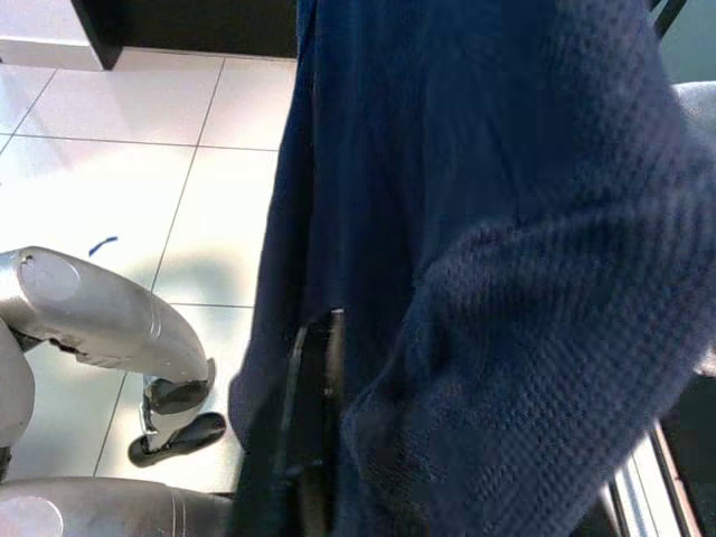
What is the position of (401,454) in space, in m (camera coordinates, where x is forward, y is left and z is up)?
(0.069, -0.006, -0.030)

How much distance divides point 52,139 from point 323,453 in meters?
1.420

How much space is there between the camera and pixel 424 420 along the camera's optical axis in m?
0.068

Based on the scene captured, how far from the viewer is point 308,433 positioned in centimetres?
6.8

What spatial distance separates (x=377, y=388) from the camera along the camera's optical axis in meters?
0.076

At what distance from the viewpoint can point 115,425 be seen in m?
0.806

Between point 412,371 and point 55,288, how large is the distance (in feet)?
1.331

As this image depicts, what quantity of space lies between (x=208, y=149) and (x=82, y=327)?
900 millimetres

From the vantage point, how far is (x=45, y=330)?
39.0 cm

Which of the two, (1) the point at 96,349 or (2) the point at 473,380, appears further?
(1) the point at 96,349

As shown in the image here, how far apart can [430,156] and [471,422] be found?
4.4cm

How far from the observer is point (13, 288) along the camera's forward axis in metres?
0.352

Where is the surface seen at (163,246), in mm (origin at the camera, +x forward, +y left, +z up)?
(1031, 455, 34)

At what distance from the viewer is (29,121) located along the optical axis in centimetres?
120.6

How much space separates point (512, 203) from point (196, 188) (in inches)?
46.40

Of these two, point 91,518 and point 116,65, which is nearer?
point 91,518

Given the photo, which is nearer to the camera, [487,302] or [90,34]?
[487,302]

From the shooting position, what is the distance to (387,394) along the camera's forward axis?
0.074 m

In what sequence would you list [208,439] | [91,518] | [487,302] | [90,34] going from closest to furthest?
[487,302] → [91,518] → [208,439] → [90,34]

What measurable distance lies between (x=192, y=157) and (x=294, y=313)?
1.164 m

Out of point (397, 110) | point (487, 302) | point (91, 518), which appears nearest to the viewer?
point (487, 302)

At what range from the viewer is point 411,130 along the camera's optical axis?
87 mm

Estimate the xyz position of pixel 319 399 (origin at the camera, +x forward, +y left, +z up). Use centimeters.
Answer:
(7.4, 0.7, -2.3)
